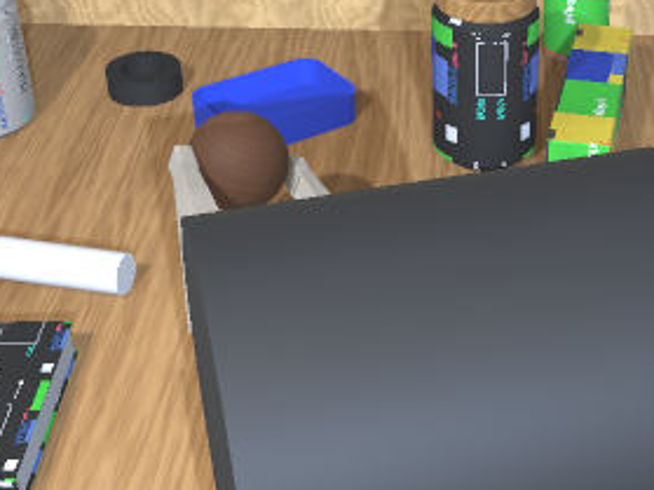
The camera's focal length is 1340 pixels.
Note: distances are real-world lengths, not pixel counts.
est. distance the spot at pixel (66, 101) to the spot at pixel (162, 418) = 37 centimetres.
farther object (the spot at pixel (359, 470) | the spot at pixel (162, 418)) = The spot at pixel (162, 418).
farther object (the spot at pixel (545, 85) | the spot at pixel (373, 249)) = The spot at pixel (545, 85).
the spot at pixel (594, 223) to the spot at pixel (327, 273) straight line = 5 centimetres.
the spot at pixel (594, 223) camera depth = 26 centimetres.
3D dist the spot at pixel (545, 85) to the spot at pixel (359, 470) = 80 centimetres.
